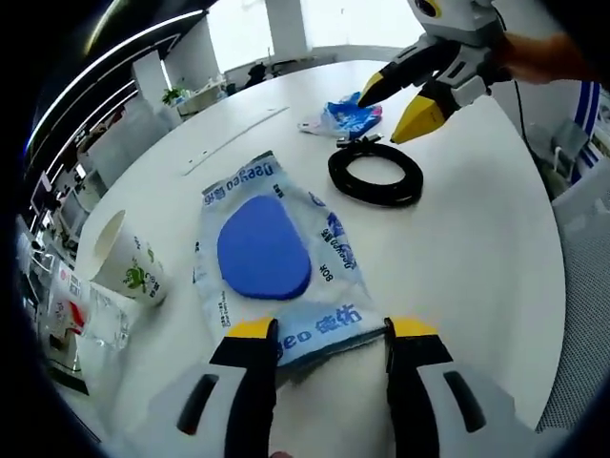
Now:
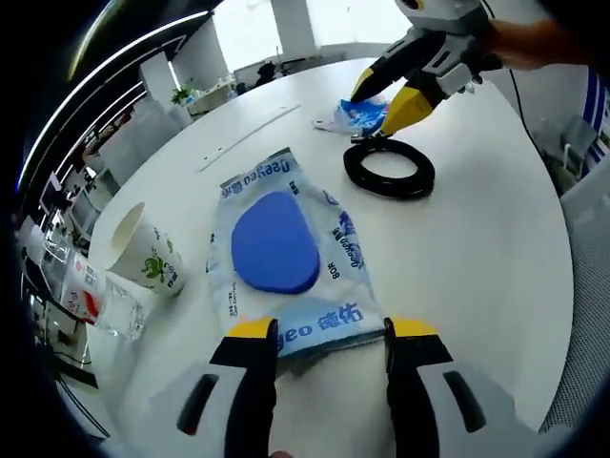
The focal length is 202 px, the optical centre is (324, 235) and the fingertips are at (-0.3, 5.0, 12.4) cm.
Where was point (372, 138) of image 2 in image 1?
[358, 142]
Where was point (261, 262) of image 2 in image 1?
[249, 268]
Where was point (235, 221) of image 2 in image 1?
[220, 228]
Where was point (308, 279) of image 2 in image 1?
[300, 284]
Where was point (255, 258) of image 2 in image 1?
[243, 263]
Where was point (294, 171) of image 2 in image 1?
[278, 174]
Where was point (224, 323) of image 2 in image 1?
[216, 335]
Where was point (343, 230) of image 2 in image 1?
[332, 231]
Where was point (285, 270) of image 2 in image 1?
[274, 274]
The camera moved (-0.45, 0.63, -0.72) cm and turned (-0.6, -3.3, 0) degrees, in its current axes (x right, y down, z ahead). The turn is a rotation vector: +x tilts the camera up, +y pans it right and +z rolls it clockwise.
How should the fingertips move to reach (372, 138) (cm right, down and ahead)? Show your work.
Match in image 1: (358, 142)
Lens distortion: small
With the camera's turn undone = (358, 142) rotated by (0.6, 3.3, 0) degrees = (370, 138)
Shift in x = 370 - 372 = -2 px, too small to triangulate
Depth by eye ≈ 23.6 cm
Right of the camera ≈ 6.2 cm
Down from the camera ≈ -12.5 cm
From the fingertips = (right, down, depth) - fingertips = (6.2, -12.5, 23.6) - (-0.3, 5.0, 12.4) = (6.5, -17.5, 11.2) cm
Between the fingers? no
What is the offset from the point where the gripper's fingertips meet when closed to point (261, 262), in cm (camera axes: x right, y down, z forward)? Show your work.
Match in image 1: (249, 268)
Lens distortion: small
With the camera's turn undone = (249, 268) rotated by (0.6, 3.3, 0) degrees = (262, 265)
Shift in y = 265 - 262 = 3 px, too small to triangulate
Depth by eye ≈ 15.7 cm
Right of the camera ≈ -5.1 cm
Down from the camera ≈ 2.2 cm
From the fingertips = (right, down, depth) - fingertips = (-5.1, 2.2, 15.7) - (-0.3, 5.0, 12.4) = (-4.8, -2.8, 3.3) cm
Between the fingers? no
